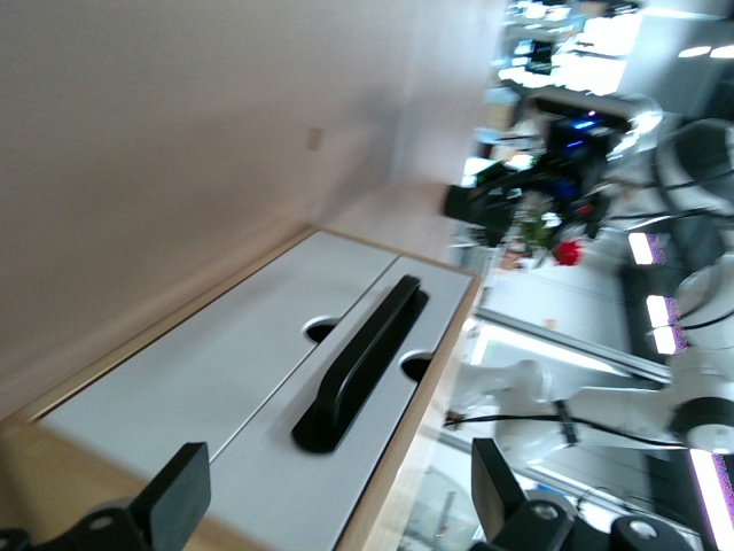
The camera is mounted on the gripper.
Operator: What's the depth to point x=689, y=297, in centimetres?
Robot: 67.7
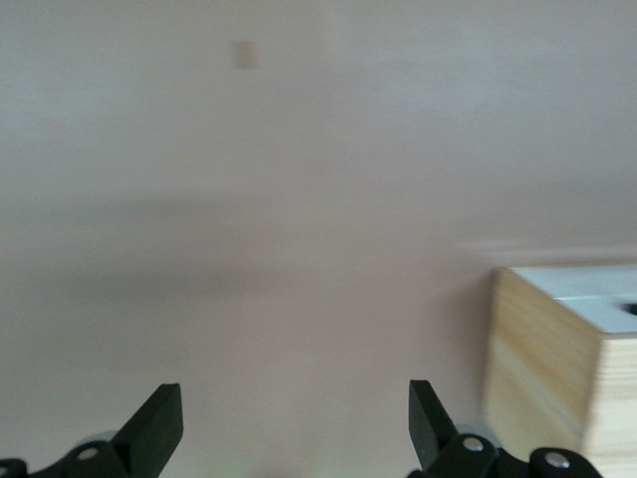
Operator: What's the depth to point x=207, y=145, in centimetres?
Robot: 48.1
